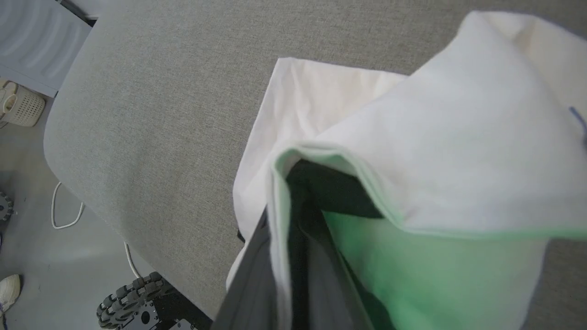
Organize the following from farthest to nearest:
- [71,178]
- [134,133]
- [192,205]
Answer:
1. [71,178]
2. [134,133]
3. [192,205]

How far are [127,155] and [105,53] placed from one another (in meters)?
0.192

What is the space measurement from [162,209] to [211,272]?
0.269 feet

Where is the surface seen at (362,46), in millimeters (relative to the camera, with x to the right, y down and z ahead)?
(55, -91, 174)

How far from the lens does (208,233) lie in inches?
7.45

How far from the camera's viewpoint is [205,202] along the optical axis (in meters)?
0.195

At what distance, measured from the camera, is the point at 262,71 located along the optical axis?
19.9 cm

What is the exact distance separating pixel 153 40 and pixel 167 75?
0.075 m

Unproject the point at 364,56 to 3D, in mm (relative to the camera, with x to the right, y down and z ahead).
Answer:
(55, -81, 170)

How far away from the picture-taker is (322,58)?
7.15 inches

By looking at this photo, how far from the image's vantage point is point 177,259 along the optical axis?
202mm

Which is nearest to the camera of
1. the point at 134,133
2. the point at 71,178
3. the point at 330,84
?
the point at 330,84

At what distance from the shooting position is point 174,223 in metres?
0.209

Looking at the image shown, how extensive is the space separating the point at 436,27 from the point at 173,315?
586 millimetres

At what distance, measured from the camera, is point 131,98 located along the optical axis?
0.871ft

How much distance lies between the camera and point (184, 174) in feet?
0.686

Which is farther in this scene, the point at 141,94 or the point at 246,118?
the point at 141,94

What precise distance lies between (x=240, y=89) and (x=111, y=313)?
0.530m

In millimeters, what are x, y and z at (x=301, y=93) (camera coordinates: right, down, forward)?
(8, -55, 179)

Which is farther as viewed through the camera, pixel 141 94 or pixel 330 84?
pixel 141 94

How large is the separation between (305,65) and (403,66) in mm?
74

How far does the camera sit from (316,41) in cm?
18.9

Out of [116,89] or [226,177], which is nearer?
[226,177]
